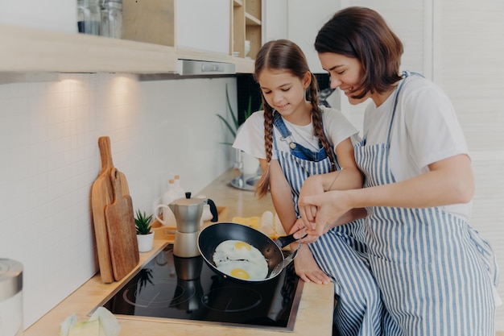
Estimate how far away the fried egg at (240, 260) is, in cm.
154.3
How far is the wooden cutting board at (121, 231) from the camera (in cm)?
151.2
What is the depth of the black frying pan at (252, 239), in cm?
160.6
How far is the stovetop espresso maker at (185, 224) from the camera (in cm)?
169.8
